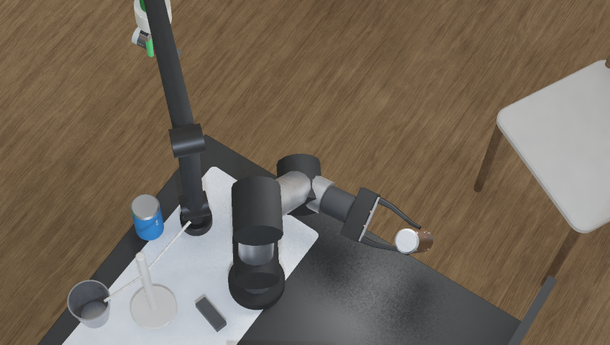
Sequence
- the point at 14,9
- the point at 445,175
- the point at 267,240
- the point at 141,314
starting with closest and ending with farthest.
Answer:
the point at 267,240 → the point at 141,314 → the point at 445,175 → the point at 14,9

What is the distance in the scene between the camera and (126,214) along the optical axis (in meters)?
3.60

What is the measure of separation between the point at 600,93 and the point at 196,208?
138.9 cm

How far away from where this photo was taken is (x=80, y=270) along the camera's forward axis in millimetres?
3512

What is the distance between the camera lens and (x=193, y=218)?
2596 mm

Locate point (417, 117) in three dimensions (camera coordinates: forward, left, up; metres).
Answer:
(3.794, -0.377, 0.184)

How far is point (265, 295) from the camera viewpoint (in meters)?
2.55

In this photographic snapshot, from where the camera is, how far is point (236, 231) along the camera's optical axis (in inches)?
86.70

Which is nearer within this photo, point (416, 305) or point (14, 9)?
point (416, 305)

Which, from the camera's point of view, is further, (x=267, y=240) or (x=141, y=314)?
(x=141, y=314)

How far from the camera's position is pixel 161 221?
2600 millimetres

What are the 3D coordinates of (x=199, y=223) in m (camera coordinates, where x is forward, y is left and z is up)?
(2.623, 0.244, -0.117)

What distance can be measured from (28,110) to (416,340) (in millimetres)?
1788

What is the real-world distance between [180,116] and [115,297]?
56.0 cm

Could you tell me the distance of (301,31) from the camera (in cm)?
394.0

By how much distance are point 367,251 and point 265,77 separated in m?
1.34

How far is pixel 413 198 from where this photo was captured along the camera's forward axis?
3.66 m
